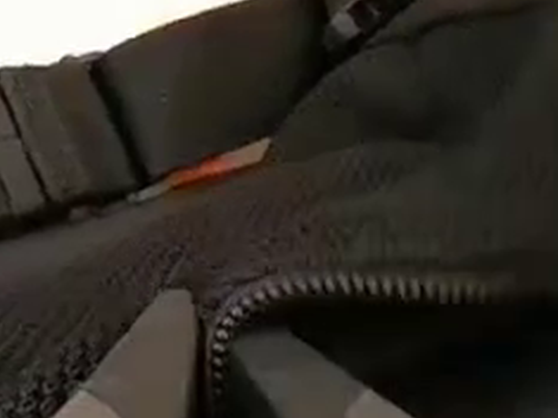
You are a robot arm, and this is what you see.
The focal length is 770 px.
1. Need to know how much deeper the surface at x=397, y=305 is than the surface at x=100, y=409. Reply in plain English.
Roughly 3.1 centimetres farther from the camera.
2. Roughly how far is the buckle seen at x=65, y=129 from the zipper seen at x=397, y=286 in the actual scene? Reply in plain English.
Best guess: 13.7 centimetres.
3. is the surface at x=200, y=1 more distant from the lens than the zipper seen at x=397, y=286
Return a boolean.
True
